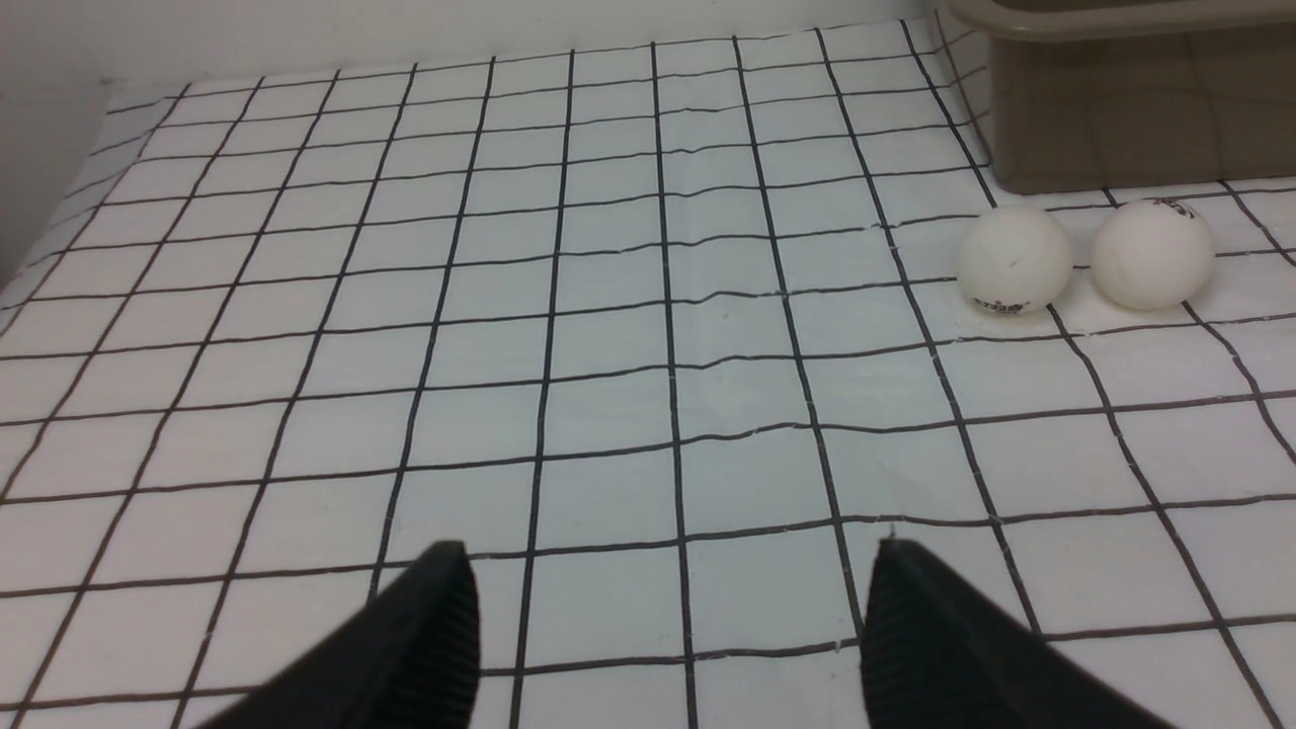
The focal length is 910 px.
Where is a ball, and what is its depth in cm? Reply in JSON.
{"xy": [1015, 256], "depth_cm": 32.3}
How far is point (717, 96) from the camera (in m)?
0.495
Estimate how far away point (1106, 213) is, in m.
0.385
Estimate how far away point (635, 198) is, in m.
0.428
